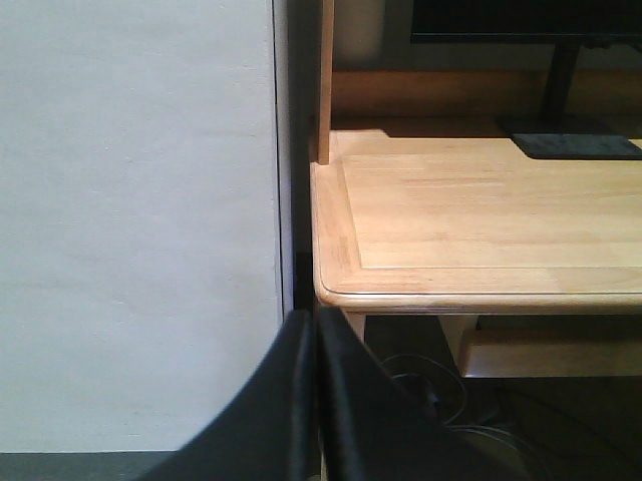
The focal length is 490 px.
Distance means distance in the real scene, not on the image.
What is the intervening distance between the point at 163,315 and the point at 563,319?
60.2 cm

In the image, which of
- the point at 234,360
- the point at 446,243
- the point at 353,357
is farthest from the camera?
the point at 234,360

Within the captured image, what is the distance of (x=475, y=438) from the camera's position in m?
1.200

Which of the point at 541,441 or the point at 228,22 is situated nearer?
the point at 228,22

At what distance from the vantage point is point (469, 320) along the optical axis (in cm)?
50.5

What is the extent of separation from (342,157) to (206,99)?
0.701ft

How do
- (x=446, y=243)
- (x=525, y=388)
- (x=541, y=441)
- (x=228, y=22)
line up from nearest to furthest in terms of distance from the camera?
(x=446, y=243) → (x=228, y=22) → (x=541, y=441) → (x=525, y=388)

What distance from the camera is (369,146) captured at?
781 millimetres

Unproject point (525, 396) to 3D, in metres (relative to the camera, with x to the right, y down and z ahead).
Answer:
(0.555, 0.460, 1.299)

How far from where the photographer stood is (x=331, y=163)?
0.720 meters

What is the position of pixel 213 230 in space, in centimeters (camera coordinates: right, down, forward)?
(-14.7, 1.8, 75.5)

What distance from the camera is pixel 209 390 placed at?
921 millimetres

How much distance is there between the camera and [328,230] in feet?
1.821

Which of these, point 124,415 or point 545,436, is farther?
point 545,436

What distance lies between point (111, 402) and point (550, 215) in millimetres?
812

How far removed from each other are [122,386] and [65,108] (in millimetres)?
516

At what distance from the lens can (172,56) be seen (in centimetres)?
62.5

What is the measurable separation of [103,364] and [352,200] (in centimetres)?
56.7

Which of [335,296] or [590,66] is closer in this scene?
[335,296]

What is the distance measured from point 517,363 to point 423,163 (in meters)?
0.314

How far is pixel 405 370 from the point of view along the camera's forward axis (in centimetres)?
136.7

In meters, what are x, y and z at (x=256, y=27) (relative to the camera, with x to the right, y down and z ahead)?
(-0.066, -0.234, 0.610)

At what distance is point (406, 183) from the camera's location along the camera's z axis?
2.175 feet
